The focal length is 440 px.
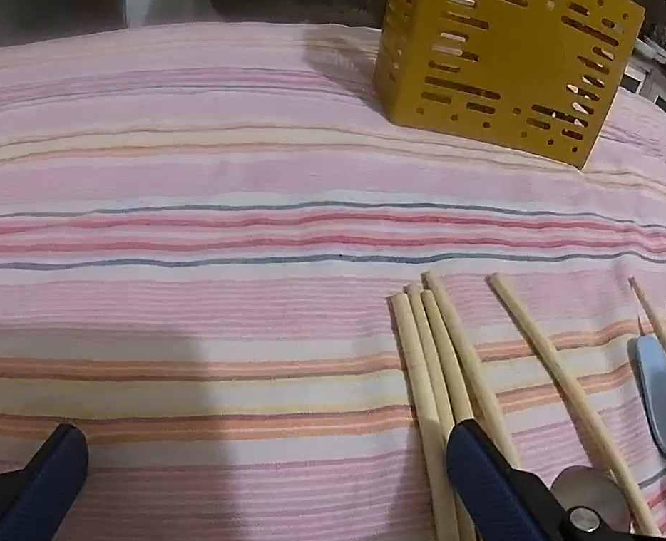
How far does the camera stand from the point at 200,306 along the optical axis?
13.8 cm

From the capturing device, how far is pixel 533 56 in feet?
0.73

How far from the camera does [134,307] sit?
13.2 centimetres

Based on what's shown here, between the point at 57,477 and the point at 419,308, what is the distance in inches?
4.91

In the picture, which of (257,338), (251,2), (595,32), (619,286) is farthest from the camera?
(251,2)

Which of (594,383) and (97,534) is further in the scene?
(594,383)

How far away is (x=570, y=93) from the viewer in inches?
9.39

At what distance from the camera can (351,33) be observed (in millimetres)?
355

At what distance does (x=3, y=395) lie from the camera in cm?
10.1

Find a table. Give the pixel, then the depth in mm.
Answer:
[120,222], 157 mm

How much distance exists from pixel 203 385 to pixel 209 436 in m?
0.02

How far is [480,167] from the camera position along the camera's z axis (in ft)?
0.76

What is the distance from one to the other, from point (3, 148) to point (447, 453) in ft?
0.80

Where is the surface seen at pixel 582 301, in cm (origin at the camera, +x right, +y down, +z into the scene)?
(11.2, 1.1, 17.4)

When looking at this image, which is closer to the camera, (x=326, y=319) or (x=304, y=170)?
(x=326, y=319)

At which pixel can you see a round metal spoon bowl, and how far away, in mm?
[593,492], 115 mm

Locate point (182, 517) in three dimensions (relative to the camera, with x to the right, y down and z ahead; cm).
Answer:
(-3.6, 6.2, 9.3)

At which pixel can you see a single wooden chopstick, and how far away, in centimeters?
[565, 378], 14.3 centimeters

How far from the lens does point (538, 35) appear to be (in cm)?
21.2
